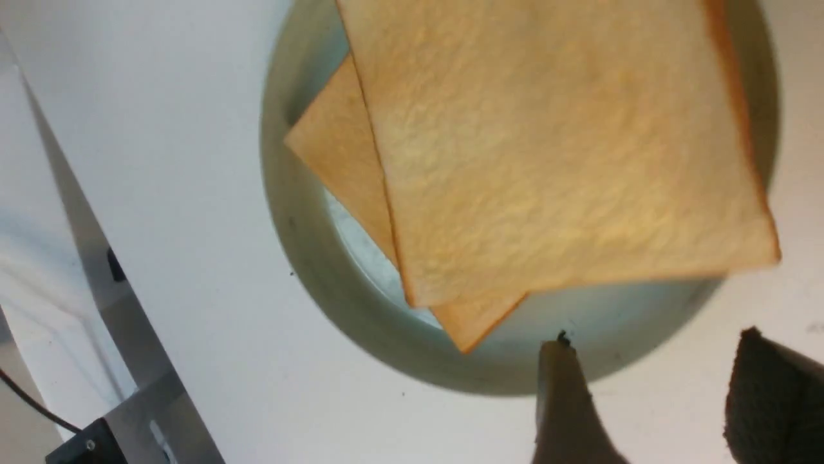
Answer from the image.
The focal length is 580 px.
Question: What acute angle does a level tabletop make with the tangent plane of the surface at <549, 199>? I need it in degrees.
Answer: 0 deg.

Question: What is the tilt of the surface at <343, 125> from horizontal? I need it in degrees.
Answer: 2 deg.

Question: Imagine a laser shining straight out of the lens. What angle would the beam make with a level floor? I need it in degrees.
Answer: 63 deg.

